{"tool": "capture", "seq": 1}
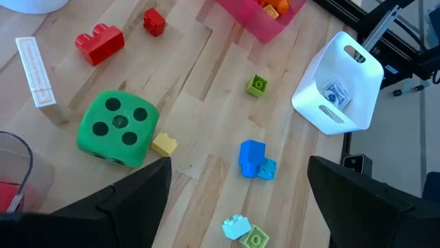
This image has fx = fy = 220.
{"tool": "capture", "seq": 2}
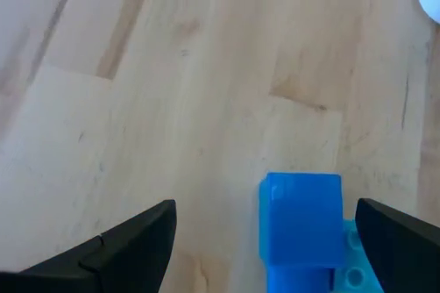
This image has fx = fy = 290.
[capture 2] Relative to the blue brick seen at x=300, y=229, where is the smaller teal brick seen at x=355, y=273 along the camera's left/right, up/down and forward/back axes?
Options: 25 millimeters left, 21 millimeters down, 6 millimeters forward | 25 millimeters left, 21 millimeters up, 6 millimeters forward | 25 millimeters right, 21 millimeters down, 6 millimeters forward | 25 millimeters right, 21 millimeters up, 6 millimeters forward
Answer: 25 millimeters right, 21 millimeters down, 6 millimeters forward
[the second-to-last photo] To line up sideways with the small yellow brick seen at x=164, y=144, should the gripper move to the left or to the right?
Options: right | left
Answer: left
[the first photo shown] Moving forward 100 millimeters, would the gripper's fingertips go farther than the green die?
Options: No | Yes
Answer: No
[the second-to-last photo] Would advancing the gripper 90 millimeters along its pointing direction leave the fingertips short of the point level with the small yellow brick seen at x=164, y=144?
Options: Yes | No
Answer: Yes
